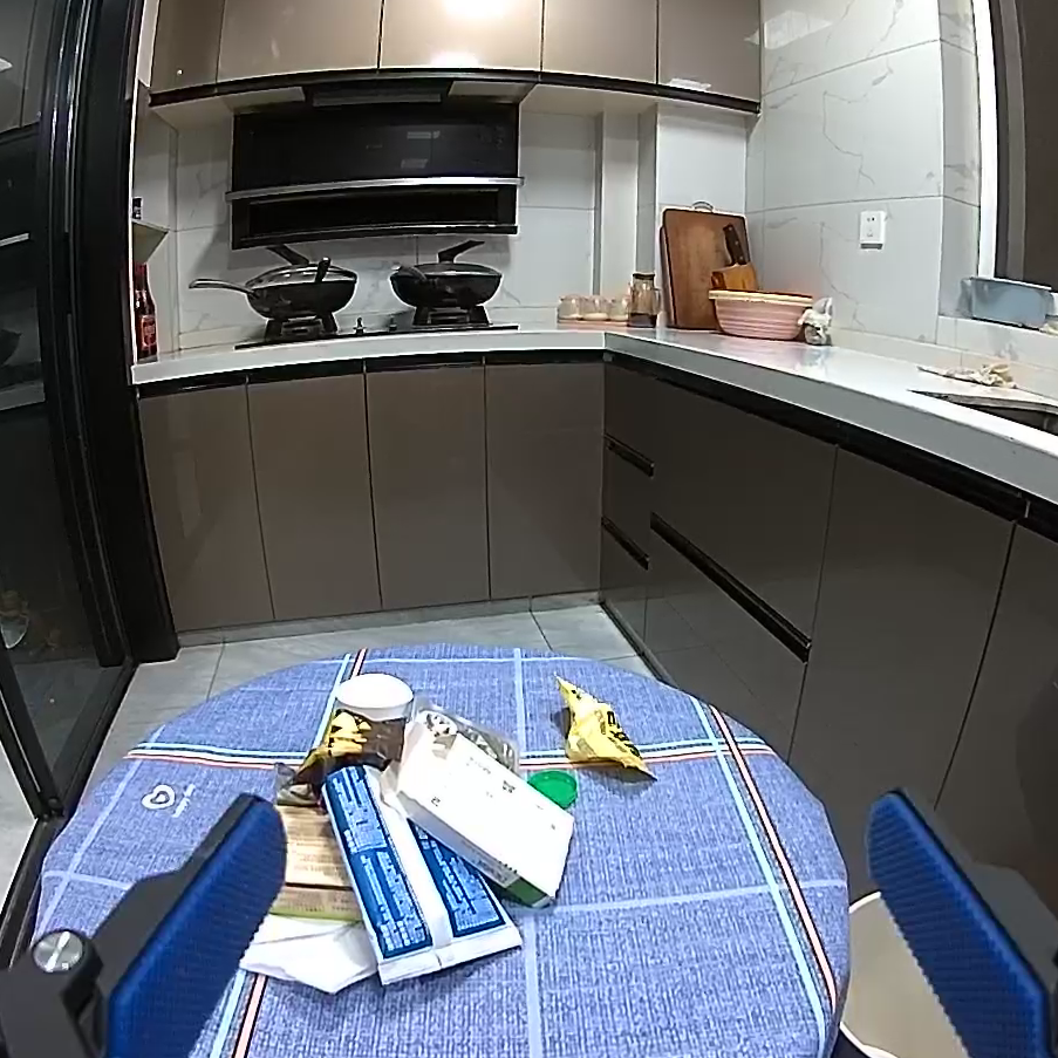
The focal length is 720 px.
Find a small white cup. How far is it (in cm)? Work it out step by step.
Location: (373, 700)
Edges: (335, 697), (414, 697)
Size in pixels = 414 - 335 = 79 px
Real size ≈ 5.6 cm
Distance from the camera = focal length · real size / size in pixels = 720 · 5.6 / 79 = 51.0 cm
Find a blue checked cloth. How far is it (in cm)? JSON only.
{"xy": [532, 994], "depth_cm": 35.2}
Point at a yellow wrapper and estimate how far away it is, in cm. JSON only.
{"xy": [596, 739], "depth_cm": 54.4}
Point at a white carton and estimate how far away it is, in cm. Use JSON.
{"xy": [487, 824], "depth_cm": 41.4}
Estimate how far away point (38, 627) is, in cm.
120.1
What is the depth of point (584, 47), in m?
1.663
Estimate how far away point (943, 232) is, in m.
1.321
